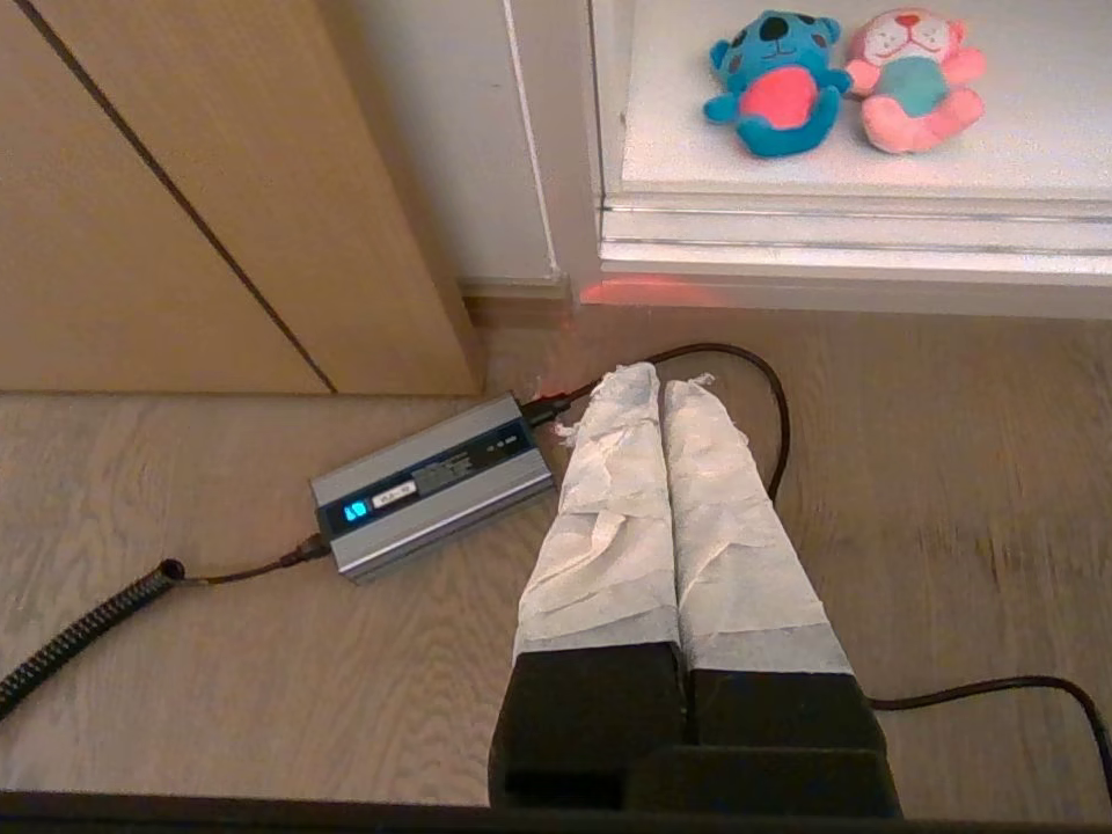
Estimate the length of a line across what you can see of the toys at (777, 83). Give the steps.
Physical size ≈ 14.7 cm
Endpoints: (717, 76), (843, 92)
Apparent size = √((843 − 717)² + (92 − 76)²) = 127 px
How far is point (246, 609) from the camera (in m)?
0.769
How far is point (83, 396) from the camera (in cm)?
88.9
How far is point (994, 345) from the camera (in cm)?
82.6
